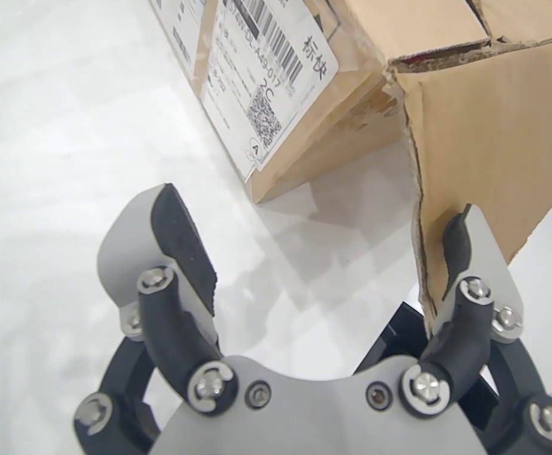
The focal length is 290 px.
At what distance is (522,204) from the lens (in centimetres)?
14.3

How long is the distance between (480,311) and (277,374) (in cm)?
5.4

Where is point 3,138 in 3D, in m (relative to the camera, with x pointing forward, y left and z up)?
(0.187, 0.169, 0.055)

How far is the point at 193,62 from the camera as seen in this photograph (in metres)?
0.20

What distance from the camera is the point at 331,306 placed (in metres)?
0.23

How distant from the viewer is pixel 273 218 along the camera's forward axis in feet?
0.76

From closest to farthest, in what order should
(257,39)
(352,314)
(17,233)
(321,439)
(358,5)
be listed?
(321,439) → (358,5) → (257,39) → (17,233) → (352,314)

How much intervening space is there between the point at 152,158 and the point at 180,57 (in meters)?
0.09

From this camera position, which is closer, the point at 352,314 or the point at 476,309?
the point at 476,309

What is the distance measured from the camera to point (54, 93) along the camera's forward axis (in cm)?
20.0

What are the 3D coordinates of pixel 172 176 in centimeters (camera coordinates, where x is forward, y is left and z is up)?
(21.4, 7.4, 3.7)

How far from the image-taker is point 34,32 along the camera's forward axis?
0.663 ft

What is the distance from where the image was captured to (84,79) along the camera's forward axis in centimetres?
20.8

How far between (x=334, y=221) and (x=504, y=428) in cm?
19.1

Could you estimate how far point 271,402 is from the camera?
0.205 feet

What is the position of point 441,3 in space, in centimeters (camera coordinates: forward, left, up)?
(9.9, -6.8, 9.4)

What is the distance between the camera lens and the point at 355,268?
241 mm

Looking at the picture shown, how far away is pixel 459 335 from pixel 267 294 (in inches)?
6.25

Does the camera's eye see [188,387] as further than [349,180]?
No

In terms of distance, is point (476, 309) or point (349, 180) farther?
point (349, 180)

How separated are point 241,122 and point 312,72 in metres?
0.08

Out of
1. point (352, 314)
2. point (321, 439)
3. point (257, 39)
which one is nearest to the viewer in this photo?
point (321, 439)

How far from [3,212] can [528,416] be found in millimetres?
252
